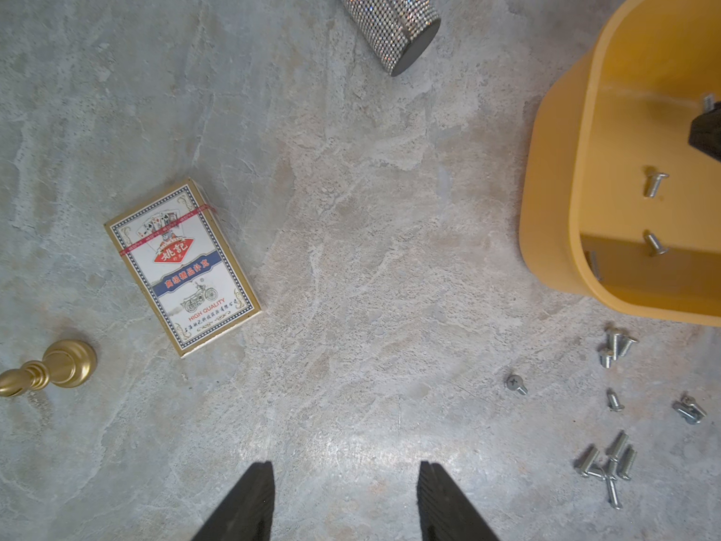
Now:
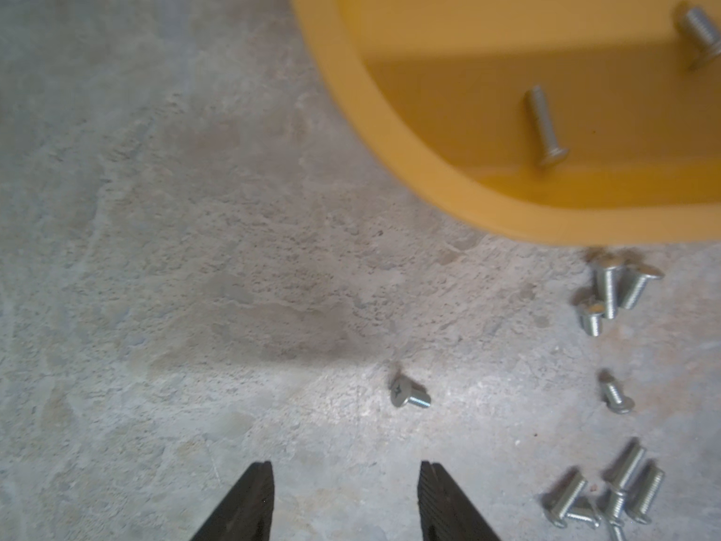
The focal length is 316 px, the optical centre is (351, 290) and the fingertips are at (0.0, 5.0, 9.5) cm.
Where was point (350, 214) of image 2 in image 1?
[502, 287]
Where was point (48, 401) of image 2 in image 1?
[316, 360]
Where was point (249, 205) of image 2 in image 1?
[456, 274]
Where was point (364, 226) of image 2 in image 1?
[507, 294]
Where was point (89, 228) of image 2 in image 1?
[375, 269]
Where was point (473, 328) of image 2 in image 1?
[550, 355]
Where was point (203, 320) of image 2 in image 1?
[418, 327]
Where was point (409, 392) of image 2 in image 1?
[520, 383]
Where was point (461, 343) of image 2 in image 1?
[543, 362]
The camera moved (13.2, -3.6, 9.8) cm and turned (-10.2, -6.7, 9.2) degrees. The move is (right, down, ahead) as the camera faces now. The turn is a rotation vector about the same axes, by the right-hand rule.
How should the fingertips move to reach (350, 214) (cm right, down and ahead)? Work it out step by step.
Same point in image 1: (502, 287)
Lens distortion: small
With the camera's turn undone = (502, 287) rotated by (10.2, 6.7, -9.2) degrees = (547, 198)
Parallax in x = 547 - 350 = 197 px
Pixels from centre = 547 - 351 = 196 px
Depth = (focal length * move right - pixels from centre * move ahead) / parallax = (316 * 13.2 - 196 * 9.8) / 197 = (4171.2 - 1920.8) / 197 = 2250.4 / 197 = 11.4 cm
Right of the camera = (x - centre x) * depth / focal length = (350 - 351) * 11.4 / 316 = 0.0 cm
Down from the camera = (y - centre y) * depth / focal length = (214 - 290) * 11.4 / 316 = -2.7 cm
Offset = (right, down, depth) - fingertips = (0.0, -2.7, 11.4) - (0.0, 5.0, 9.5) = (0.0, -7.7, 1.9) cm
Between the fingers? no
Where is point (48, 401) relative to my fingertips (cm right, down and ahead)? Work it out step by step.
Same point in image 1: (316, 360)
Lens distortion: small
With the camera's turn undone = (316, 360) rotated by (10.2, 6.7, -9.2) degrees = (360, 304)
Parallax in x = 360 - 48 = 312 px
Pixels from centre = 360 - 351 = 9 px
Depth = (focal length * move right - pixels from centre * move ahead) / parallax = (316 * 13.2 - 9 * 9.8) / 312 = (4171.2 - 88.2) / 312 = 4083 / 312 = 13.1 cm
Right of the camera ~ -12.6 cm
Down from the camera ~ 4.3 cm
Offset = (right, down, depth) - fingertips = (-12.6, 4.3, 13.1) - (0.0, 5.0, 9.5) = (-12.6, -0.7, 3.6) cm
Between the fingers? no
